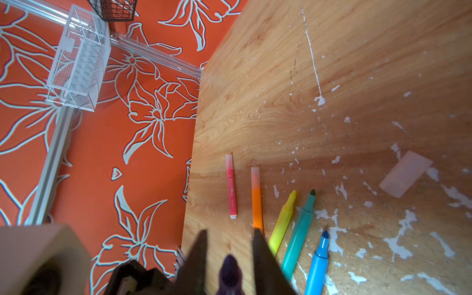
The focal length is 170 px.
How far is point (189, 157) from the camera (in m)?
0.741
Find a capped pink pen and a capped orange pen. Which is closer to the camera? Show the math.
Capped pink pen: pixel (230, 186), depth ≈ 36.8 cm
Capped orange pen: pixel (256, 196), depth ≈ 28.7 cm
Comparison: 28.7 < 36.8
Closer to the camera: capped orange pen
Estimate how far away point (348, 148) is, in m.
0.183
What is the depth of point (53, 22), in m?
0.574
